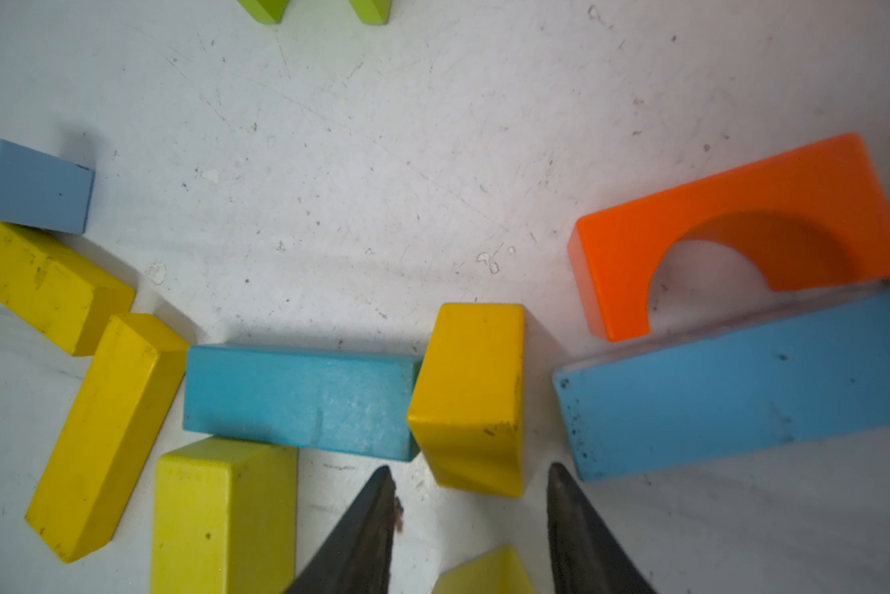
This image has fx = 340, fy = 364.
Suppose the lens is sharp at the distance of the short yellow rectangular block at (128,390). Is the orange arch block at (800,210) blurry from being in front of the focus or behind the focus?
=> in front of the focus
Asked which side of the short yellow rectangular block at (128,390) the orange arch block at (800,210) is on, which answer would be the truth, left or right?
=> right
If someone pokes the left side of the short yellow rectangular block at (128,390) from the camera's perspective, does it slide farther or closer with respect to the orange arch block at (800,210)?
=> closer
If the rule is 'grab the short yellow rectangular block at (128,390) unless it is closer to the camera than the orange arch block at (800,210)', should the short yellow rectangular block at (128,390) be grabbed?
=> yes
